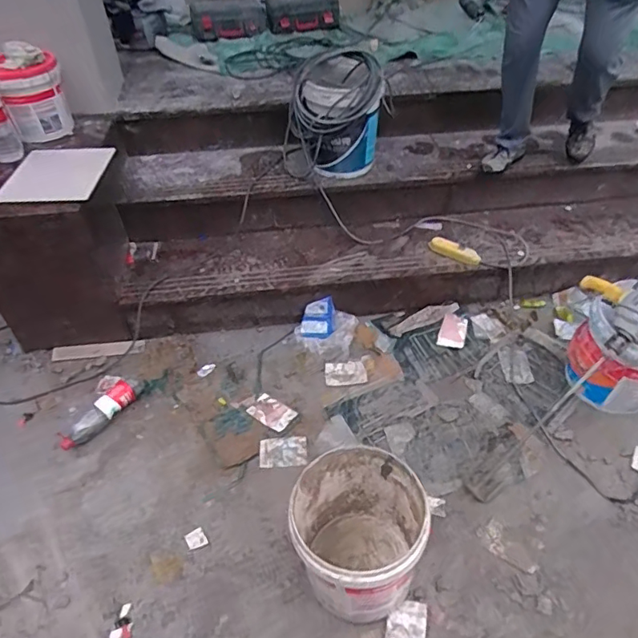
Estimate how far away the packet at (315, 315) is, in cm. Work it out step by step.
Opposite edges: (322, 298), (322, 339)
Real span ≈ 15.5 cm
Span in the image = 339 - 298 = 41 px
Focal length ≈ 520 px
Depth = focal length × real span / span in the image = 520 × 15.5 / 41 = 196.6 cm
